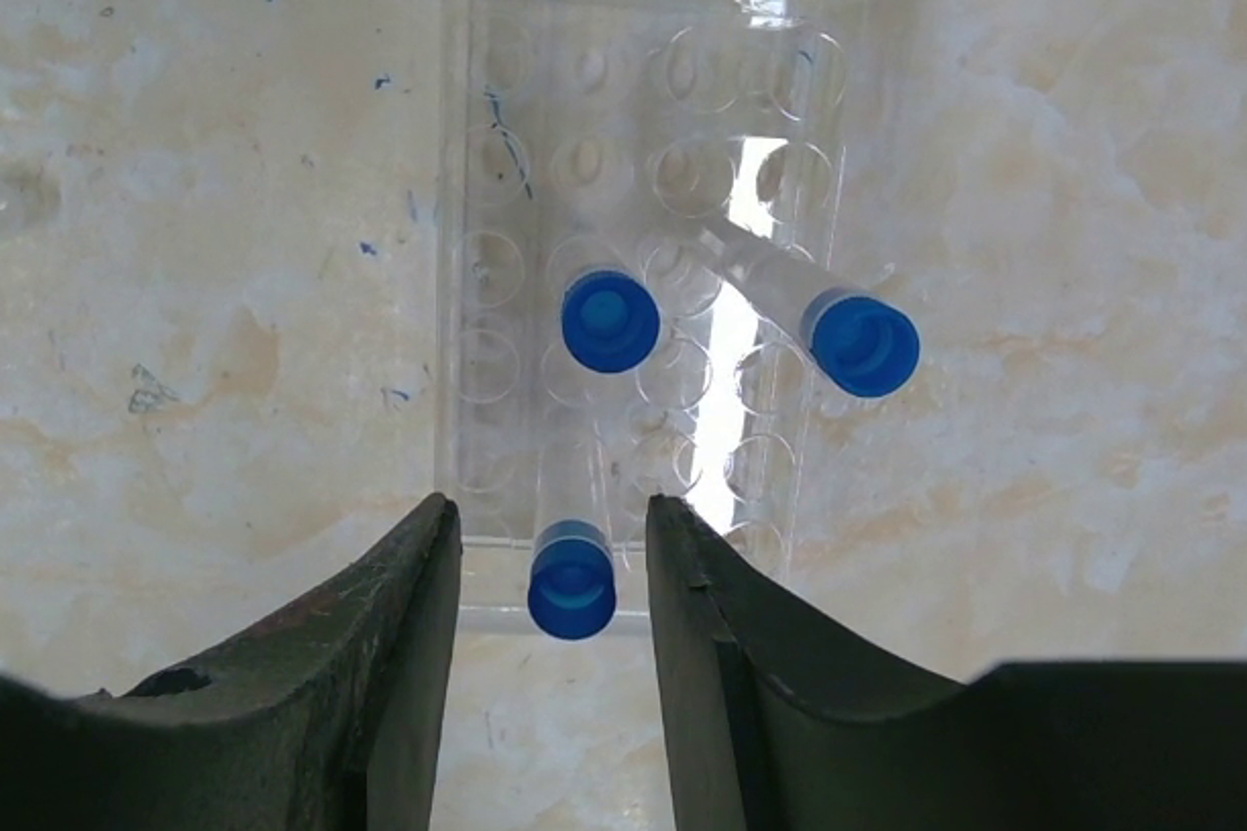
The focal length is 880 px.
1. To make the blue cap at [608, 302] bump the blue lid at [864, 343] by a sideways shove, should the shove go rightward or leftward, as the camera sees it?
rightward
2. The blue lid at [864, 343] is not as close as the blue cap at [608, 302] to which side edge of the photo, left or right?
left
